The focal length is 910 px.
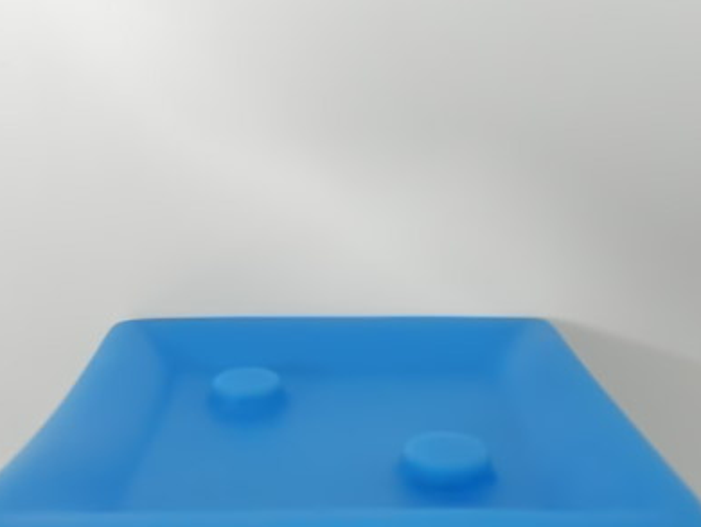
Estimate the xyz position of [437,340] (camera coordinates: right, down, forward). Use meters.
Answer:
(0.010, 0.009, 0.103)

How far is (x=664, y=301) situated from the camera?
0.365 feet

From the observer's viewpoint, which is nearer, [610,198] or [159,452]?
[159,452]

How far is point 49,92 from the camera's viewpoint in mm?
105

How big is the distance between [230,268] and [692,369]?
0.06 m

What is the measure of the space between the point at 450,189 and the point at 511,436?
3.5 centimetres

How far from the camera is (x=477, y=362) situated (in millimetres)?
100

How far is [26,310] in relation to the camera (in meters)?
0.11

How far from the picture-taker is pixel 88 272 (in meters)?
0.11

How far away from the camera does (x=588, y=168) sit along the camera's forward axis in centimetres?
10.8

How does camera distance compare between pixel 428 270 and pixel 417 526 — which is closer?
pixel 417 526

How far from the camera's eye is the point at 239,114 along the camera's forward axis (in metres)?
0.11

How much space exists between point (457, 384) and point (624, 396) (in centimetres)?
2.9

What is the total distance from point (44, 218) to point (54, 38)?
20mm

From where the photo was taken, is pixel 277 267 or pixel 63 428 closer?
pixel 63 428

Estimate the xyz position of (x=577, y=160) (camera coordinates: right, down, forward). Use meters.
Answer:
(0.027, -0.012, 0.108)

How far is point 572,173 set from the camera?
0.11 m

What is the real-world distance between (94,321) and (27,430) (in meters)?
0.02

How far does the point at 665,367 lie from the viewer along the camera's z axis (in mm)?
113

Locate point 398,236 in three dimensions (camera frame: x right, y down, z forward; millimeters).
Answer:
(6, -3, 109)
